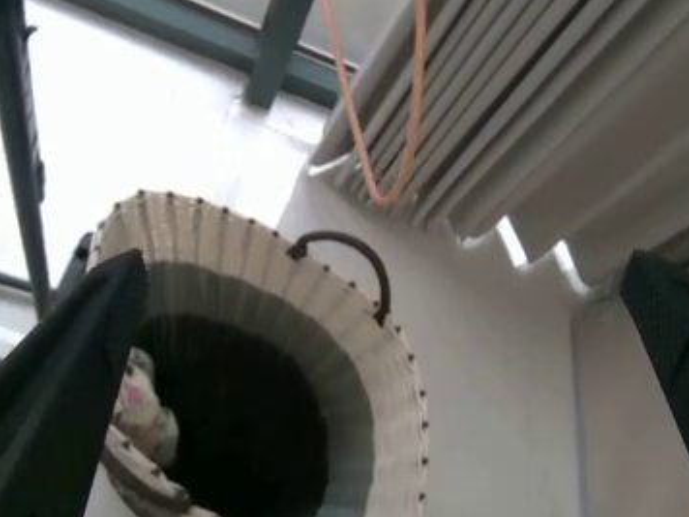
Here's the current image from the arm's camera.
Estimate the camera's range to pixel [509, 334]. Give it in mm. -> I'd say 1528 mm.
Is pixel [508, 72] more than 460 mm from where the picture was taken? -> Yes.
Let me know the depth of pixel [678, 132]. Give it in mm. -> Estimated at 1213 mm.
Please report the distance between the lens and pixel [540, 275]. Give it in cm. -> About 160.7 cm from the camera.
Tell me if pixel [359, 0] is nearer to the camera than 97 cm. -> No.
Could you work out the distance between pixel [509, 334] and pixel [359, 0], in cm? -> My estimate is 84.1 cm.
